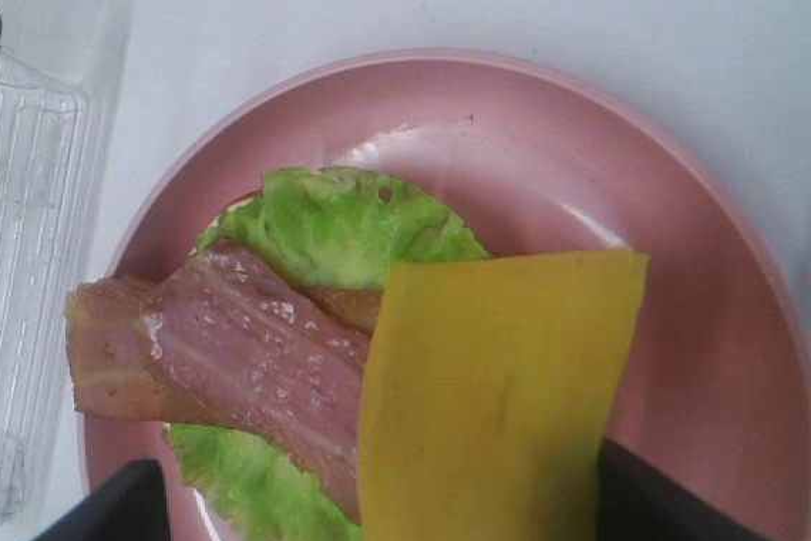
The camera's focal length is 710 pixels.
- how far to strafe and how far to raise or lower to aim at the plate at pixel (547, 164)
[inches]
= 2.2 to the right, 1.6 up
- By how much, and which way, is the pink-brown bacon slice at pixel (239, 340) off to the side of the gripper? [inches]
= 1.3 to the left
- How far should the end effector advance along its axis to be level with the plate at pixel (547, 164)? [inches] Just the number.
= 4.0
